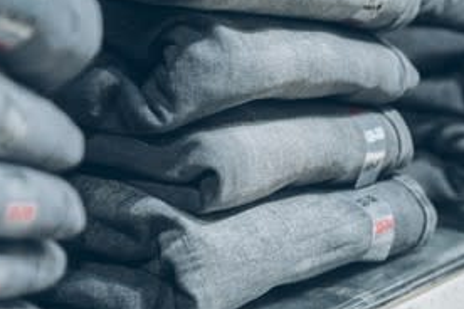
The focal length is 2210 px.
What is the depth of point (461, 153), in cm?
159.1
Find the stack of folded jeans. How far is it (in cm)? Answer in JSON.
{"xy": [214, 71], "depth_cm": 128.9}
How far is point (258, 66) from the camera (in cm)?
132.1
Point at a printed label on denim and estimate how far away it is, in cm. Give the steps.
Pixel: (372, 148)
Edge pixels: (370, 183), (372, 113)
Apparent size = sqrt((372 - 370)^2 + (183 - 113)^2) = 70 px
Real size ≈ 4.7 cm
Depth = focal length * real size / apparent size = 2210 * 4.7 / 70 = 148.4 cm
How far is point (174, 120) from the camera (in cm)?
128.4
